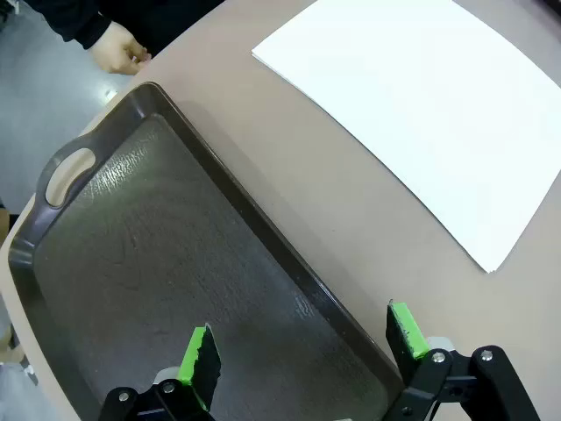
### Determine whether the documents @ (421,115) is positioned at a distance of less than 10 cm from the camera.
No.

### What is the depth value of pixel (234,196)? Reply in plain English.
Around 25.1 cm.

### Tell me the distance from the camera to pixel (81,63). Reply in plain English.
That's 146.6 cm.

